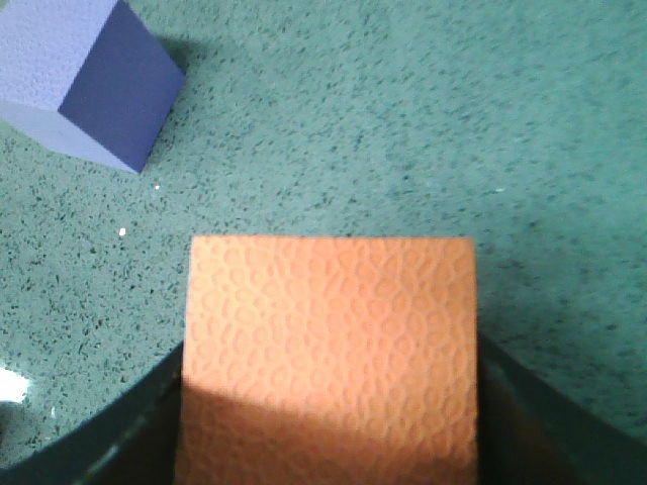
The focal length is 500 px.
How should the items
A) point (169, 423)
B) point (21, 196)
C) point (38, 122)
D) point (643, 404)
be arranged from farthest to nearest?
point (21, 196)
point (38, 122)
point (643, 404)
point (169, 423)

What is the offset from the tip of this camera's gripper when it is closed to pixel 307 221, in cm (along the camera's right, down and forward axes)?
(-0.9, -3.6, 10.6)

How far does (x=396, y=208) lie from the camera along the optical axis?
0.22 meters

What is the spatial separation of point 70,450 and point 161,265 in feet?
0.56

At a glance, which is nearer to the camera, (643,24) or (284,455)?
(284,455)

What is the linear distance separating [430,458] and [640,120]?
0.616ft

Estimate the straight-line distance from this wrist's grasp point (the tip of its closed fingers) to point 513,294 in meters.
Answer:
0.10

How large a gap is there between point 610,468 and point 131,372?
0.20 meters

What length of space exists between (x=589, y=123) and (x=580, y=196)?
1.32 inches

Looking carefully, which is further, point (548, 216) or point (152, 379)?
point (548, 216)

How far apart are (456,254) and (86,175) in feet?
0.75

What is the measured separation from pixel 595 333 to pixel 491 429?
0.437ft

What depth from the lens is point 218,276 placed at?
87 millimetres

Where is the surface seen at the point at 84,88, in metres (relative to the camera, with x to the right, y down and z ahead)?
(-0.096, -0.058, 0.205)

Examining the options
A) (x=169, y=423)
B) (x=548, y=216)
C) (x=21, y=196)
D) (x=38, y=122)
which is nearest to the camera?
(x=169, y=423)

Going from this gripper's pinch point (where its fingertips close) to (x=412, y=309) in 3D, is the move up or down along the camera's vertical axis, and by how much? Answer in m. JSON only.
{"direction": "up", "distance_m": 0.019}

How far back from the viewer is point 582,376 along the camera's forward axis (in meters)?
0.18

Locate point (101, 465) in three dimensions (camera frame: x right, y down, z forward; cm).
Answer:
(-2.8, 3.0, 6.4)

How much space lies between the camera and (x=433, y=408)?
0.08 meters

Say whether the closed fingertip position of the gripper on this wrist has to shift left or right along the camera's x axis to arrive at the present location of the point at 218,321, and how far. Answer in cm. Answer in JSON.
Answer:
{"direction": "left", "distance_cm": 2.0}

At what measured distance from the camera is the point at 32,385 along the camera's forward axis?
225mm

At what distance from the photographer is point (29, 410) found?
0.22 metres

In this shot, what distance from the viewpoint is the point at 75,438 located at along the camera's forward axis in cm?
6.9

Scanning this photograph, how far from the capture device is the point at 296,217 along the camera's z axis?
0.23 meters

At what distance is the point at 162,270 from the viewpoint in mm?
231

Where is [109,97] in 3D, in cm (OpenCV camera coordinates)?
(-9.2, -5.8, 21.9)

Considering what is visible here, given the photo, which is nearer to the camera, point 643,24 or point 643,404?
point 643,404
